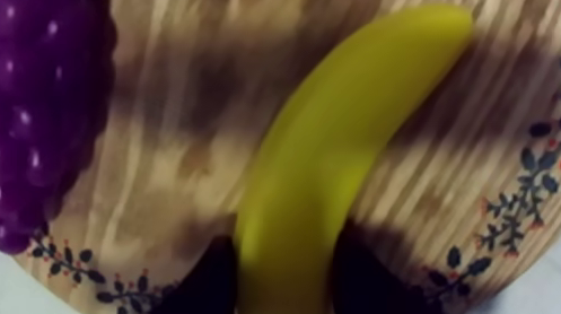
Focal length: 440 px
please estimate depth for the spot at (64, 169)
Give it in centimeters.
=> 15.2 cm.
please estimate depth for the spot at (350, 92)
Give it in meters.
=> 0.128 m.
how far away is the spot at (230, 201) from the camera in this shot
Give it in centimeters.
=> 17.2 cm.
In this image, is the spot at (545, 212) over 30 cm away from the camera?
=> No.
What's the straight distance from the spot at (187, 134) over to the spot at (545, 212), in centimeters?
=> 14.1 cm.
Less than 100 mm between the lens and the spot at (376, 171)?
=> No.
